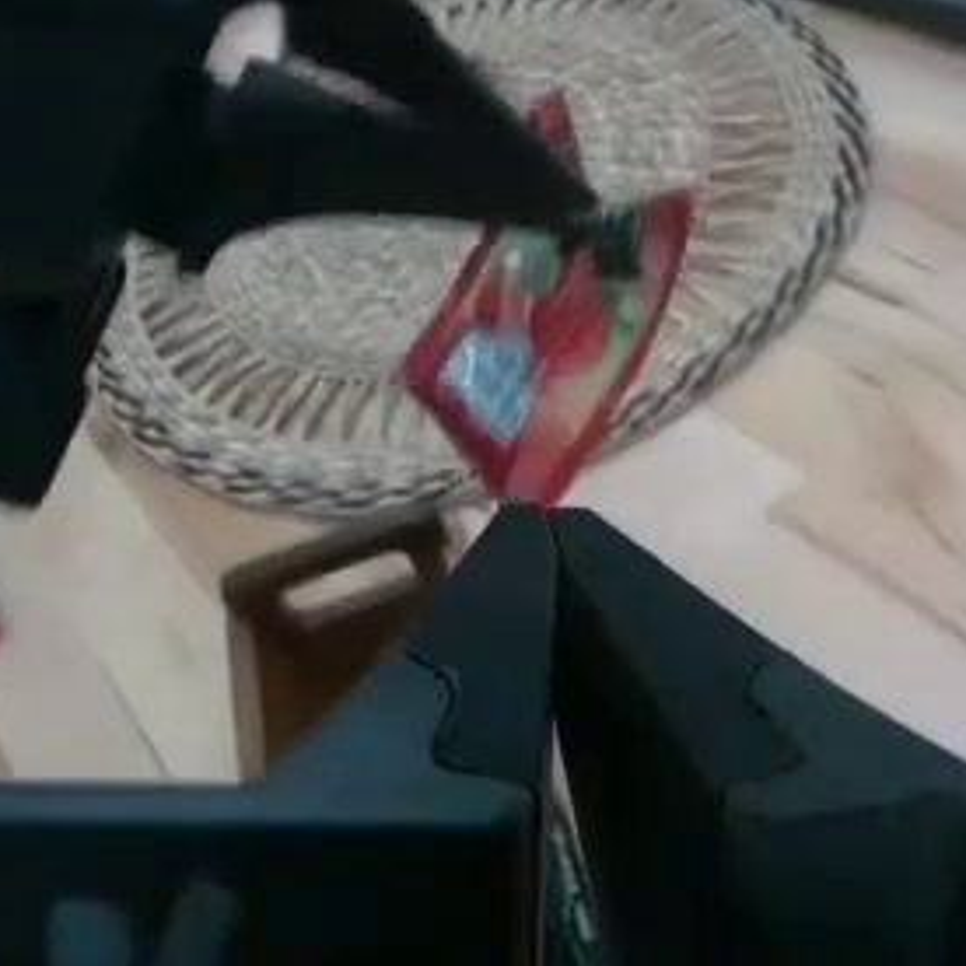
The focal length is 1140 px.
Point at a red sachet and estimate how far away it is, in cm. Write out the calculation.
Pixel: (523, 362)
Edges: (468, 457), (625, 208)
Size in pixels = sqrt((625 - 468)**2 + (457 - 208)**2) = 294 px
True size ~ 5.6 cm
Depth = focal length * true size / size in pixels = 1140 * 5.6 / 294 = 21.7 cm
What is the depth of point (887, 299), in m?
0.410
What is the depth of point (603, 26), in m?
0.581
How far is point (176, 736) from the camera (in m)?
0.373
